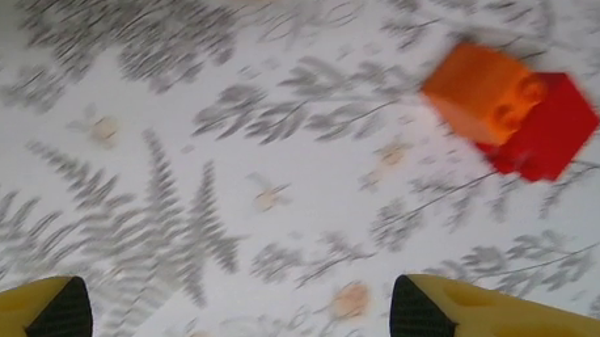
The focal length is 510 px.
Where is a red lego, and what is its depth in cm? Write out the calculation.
Pixel: (562, 121)
Edge pixels: (505, 173), (578, 91)
Span in pixels = √((578 − 505)² + (173 − 91)²) = 110 px
True span ≈ 4.7 cm
Distance = focal length × true span / span in pixels = 510 × 4.7 / 110 = 21.8 cm
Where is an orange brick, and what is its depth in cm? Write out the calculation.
Pixel: (484, 92)
Edge pixels: (445, 60), (520, 124)
Span in pixels = √((520 − 445)² + (124 − 60)²) = 99 px
True span ≈ 4.2 cm
Distance = focal length × true span / span in pixels = 510 × 4.2 / 99 = 21.6 cm
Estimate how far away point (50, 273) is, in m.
0.196
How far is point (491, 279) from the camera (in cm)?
25.6
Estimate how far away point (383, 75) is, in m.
0.228
